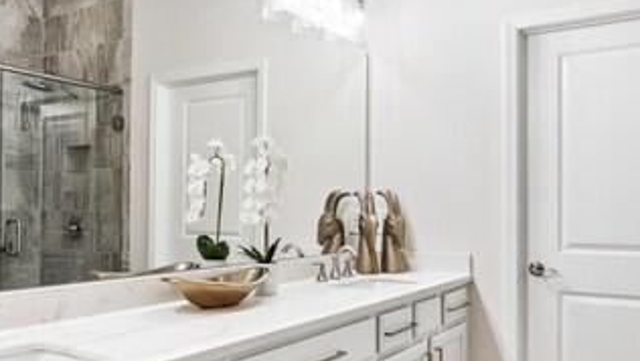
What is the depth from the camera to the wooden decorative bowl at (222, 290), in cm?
190.5
